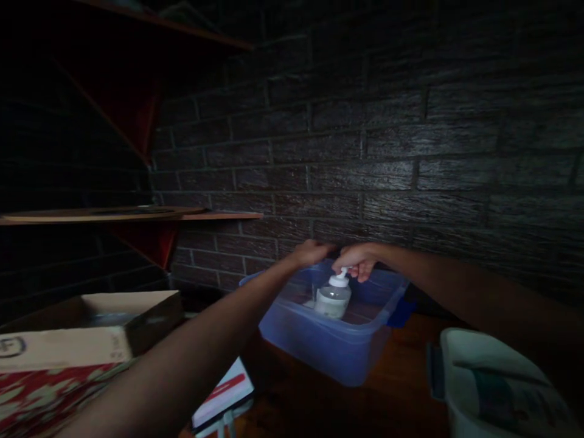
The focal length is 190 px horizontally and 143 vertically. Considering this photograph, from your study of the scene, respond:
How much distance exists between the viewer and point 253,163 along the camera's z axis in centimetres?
72.2

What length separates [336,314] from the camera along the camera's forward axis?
38.7 cm

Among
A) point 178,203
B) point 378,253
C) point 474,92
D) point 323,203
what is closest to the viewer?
point 378,253

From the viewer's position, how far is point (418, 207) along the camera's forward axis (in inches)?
16.88

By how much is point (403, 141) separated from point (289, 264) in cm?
46.1

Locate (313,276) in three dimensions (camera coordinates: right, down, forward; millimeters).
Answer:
(68, 239, 605)

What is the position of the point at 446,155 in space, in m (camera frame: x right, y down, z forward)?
(0.353, -0.200, 0.366)

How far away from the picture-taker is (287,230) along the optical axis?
0.705 m

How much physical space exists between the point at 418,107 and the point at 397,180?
222mm

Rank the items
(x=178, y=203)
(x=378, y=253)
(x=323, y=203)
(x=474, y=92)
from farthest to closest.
(x=178, y=203) > (x=323, y=203) > (x=474, y=92) > (x=378, y=253)

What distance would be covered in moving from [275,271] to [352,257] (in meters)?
0.131

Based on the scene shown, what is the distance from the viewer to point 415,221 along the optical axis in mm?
438

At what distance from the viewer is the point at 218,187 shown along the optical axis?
0.850m

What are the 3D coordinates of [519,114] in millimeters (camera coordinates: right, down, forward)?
(447, -286, 270)

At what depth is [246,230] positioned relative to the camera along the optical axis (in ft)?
2.692

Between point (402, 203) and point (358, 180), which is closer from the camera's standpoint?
point (402, 203)

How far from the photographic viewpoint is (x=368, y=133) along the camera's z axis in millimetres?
474

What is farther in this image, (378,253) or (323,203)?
(323,203)

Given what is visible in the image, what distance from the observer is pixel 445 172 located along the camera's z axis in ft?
1.229

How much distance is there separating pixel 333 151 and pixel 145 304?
2.894 feet

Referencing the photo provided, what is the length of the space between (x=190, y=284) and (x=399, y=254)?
1.179 meters

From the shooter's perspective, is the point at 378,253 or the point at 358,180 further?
the point at 358,180

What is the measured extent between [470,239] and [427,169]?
0.258 meters
